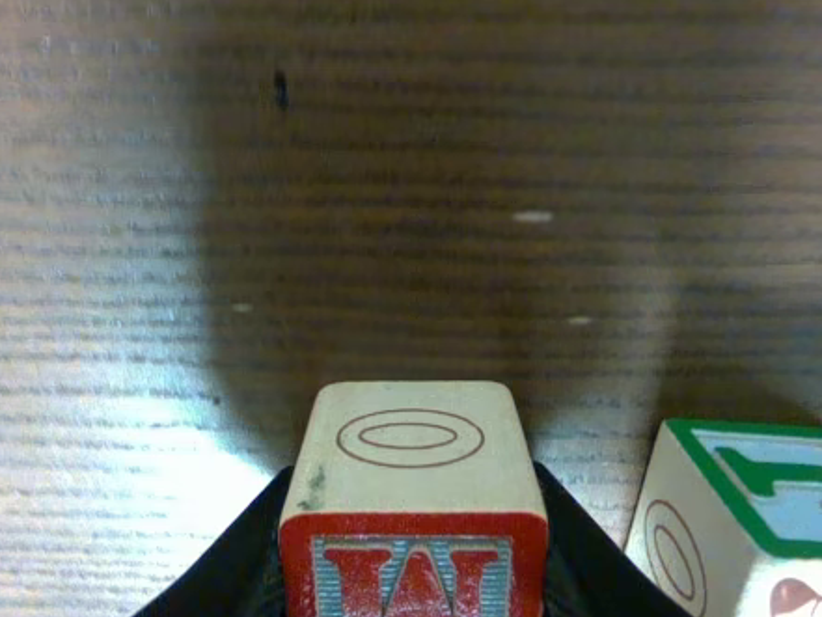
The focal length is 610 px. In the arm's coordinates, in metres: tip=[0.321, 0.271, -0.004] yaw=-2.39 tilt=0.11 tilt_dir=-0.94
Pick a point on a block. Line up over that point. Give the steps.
Block: pixel (414, 524)
Spot straight below the gripper: (401, 491)
Error right in the image ≈ 0.001 m
Error up in the image ≈ 0.016 m, ignoring height (the point only appears below the landing spot because of the viewpoint)
Image right, in the arm's axes = (cos(yaw), sin(yaw)) = (cos(-2.39), sin(-2.39)) = (-0.731, -0.683)
Image up, in the arm's axes = (-sin(yaw), cos(yaw)) = (0.683, -0.731)
Move = error right * image right + error up * image up = 0.001 * (-0.731, -0.683) + 0.016 * (0.683, -0.731) = (0.010, -0.012) m
Target = tip + move = (0.321, 0.271) + (0.010, -0.012) = (0.331, 0.259) m
Distance to move = sqrt(0.010^2 + (-0.012)^2) = 0.016 m
Lined up before moving (within 0.02 m)? 0.016 < 0.02, so yes
